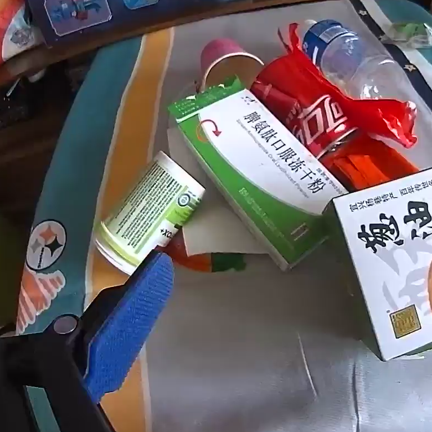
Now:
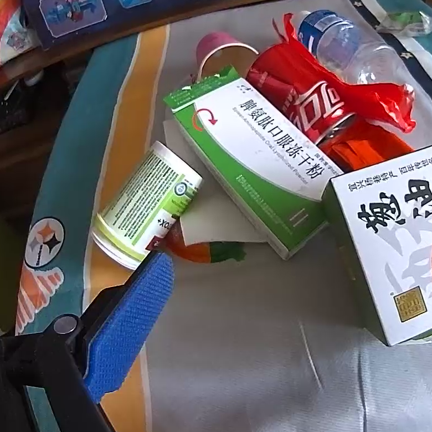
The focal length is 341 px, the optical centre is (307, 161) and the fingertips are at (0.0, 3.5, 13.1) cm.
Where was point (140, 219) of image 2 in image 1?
[143, 228]
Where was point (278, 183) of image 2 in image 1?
[280, 196]
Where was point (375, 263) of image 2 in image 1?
[373, 282]
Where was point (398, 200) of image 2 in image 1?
[397, 221]
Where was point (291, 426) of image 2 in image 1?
out of view
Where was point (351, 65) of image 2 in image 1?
[355, 78]
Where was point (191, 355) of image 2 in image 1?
[190, 360]
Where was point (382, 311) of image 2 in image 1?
[378, 328]
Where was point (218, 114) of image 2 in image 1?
[222, 125]
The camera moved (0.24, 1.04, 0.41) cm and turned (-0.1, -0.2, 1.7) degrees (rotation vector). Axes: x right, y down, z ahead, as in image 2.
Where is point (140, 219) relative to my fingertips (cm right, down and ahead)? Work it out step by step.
In image 1: (143, 228)
Lens distortion: too large to triangulate
Estimated depth ≈ 21.5 cm
Right of the camera ≈ -11.6 cm
Down from the camera ≈ 4.0 cm
From the fingertips = (right, down, depth) - fingertips = (-11.6, 4.0, 21.5) - (0.0, 3.5, 13.1) = (-11.6, 0.5, 8.4) cm
If I closed now, would that point be between the fingertips? no
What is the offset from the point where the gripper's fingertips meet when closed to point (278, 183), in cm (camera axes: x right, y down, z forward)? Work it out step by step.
In image 1: (280, 196)
Lens distortion: too large to triangulate
Estimated depth ≈ 24.1 cm
Right of the camera = (x - centre x) * depth / focal length = (278 - 307) * 24.1 / 341 = -2.0 cm
Down from the camera = (y - centre y) * depth / focal length = (183 - 161) * 24.1 / 341 = 1.6 cm
From the fingertips = (right, down, depth) - fingertips = (-2.0, 1.6, 24.1) - (0.0, 3.5, 13.1) = (-2.0, -1.9, 11.0) cm
If I closed now, would that point be between the fingertips? no
